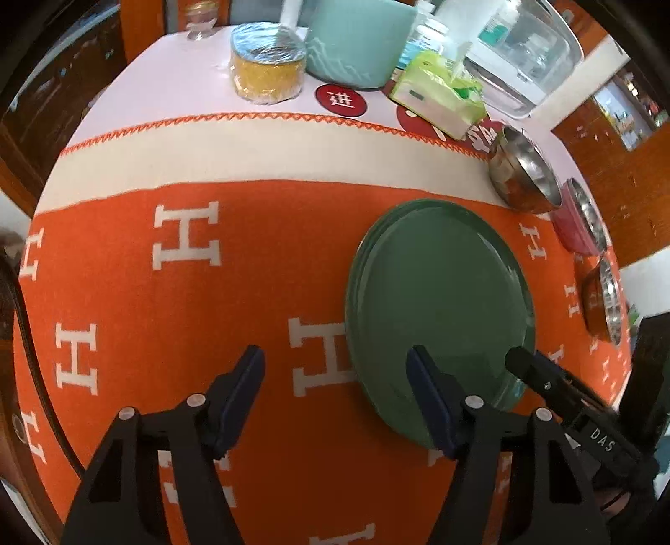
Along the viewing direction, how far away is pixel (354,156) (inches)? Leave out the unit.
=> 7.6
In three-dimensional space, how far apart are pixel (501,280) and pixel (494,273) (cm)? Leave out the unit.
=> 1.0
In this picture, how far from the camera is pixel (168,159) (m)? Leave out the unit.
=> 0.150
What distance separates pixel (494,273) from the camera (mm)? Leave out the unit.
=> 186
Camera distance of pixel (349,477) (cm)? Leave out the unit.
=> 12.5
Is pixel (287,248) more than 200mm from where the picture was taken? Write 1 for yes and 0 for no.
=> 0
